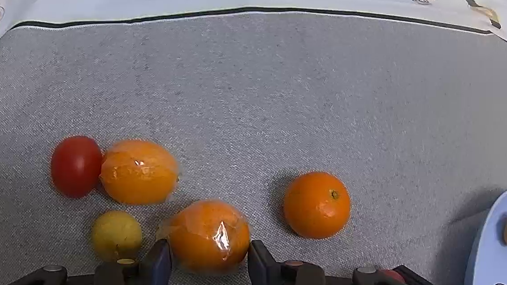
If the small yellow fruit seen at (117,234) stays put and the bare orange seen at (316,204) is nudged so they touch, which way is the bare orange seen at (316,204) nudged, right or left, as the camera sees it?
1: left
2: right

1

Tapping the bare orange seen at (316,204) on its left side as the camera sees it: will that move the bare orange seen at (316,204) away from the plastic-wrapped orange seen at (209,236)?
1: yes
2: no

1

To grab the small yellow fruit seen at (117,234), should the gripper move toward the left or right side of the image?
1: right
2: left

2

